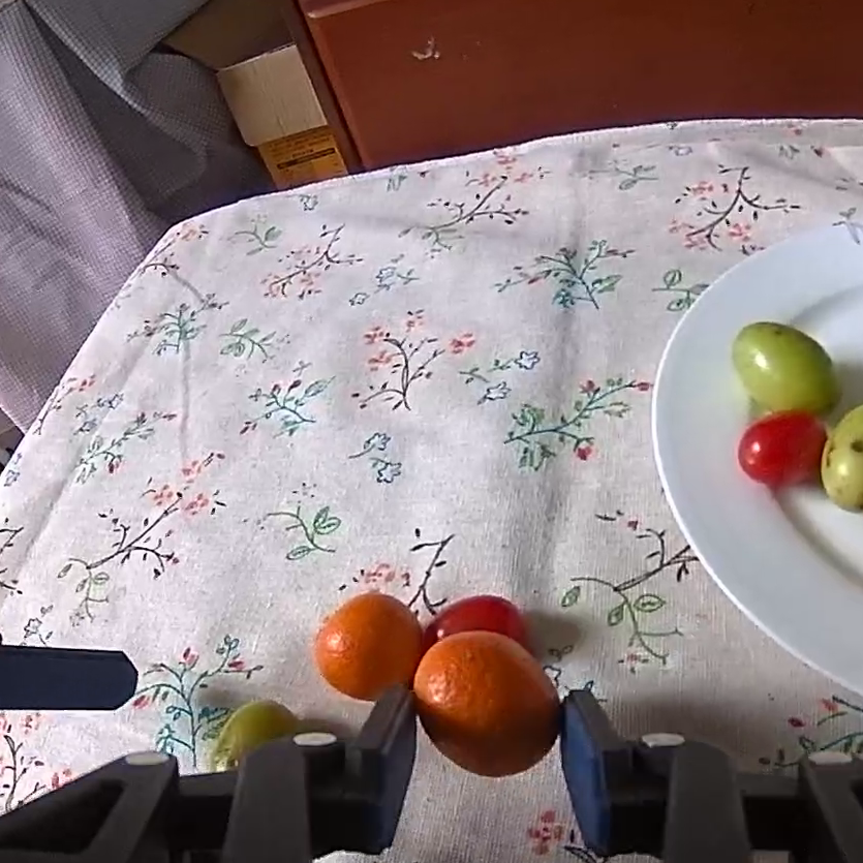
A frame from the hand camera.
The true width of the orange near (485,696) is 25 mm.
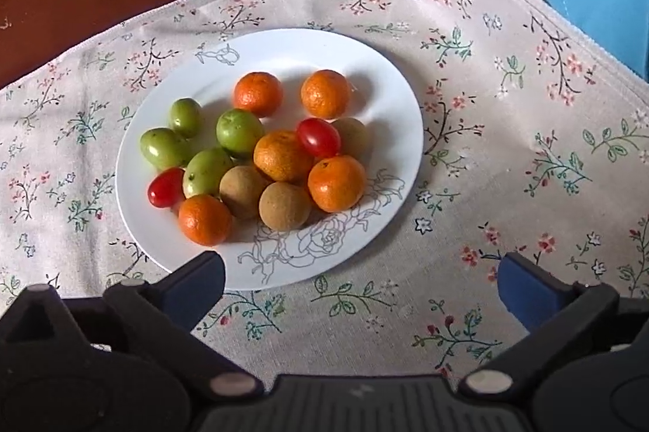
The true width of the cherry tomato near (319,137) is 24 mm.
